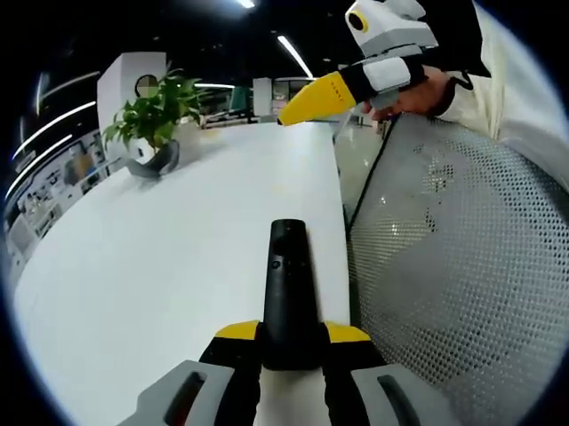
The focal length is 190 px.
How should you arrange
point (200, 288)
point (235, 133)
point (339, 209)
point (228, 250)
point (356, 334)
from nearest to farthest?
point (356, 334)
point (200, 288)
point (228, 250)
point (339, 209)
point (235, 133)

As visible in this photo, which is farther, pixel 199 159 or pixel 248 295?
pixel 199 159

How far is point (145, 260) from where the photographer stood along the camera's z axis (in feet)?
0.564

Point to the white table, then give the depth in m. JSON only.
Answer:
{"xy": [160, 266], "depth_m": 0.166}

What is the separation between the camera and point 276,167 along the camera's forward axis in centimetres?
38.2

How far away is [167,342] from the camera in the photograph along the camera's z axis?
4.06 inches

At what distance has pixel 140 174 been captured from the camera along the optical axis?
332 millimetres

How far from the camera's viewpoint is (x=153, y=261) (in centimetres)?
17.2

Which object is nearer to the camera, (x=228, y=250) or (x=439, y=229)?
(x=439, y=229)

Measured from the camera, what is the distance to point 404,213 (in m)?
0.163

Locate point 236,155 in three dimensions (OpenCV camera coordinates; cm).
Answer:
(-15.8, -19.5, 47.2)

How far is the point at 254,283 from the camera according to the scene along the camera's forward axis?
6.13 inches

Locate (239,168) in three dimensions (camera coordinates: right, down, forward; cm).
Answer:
(-11.9, -13.0, 39.0)

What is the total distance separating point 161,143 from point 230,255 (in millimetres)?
479

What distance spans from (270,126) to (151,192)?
819mm

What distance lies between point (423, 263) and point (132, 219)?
412 millimetres

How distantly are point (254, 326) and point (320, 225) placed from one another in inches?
5.81

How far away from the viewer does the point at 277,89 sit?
4085mm
